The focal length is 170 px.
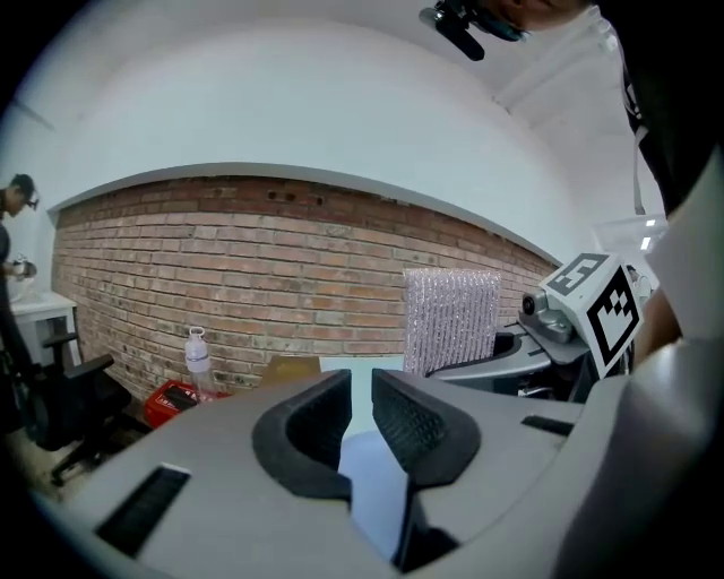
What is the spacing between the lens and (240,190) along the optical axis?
565 mm

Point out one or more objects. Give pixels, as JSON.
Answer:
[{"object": "blue plate", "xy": [379, 485]}, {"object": "scrubber", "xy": [451, 317]}]

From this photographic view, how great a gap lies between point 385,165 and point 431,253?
1.497ft

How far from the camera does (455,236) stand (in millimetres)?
848

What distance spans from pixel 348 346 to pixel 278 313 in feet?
1.037

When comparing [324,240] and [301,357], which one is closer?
[301,357]

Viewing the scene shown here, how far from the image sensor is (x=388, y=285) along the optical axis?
0.743 metres

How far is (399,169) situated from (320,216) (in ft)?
1.227

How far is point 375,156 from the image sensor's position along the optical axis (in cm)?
56.7

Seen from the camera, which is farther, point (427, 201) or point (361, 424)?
point (427, 201)

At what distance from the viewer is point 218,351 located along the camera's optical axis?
0.555 meters

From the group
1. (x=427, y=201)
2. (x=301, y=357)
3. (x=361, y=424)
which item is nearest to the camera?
(x=361, y=424)

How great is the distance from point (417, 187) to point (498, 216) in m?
0.552

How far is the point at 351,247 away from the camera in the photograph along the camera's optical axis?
2.287ft

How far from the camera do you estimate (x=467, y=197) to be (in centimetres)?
69.8

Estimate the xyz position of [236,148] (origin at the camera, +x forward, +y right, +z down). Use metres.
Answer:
(0.430, -0.455, -0.499)

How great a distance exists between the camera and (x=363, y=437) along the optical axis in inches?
10.11

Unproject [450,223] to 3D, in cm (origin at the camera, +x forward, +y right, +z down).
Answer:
(83.8, 47.3, -34.6)
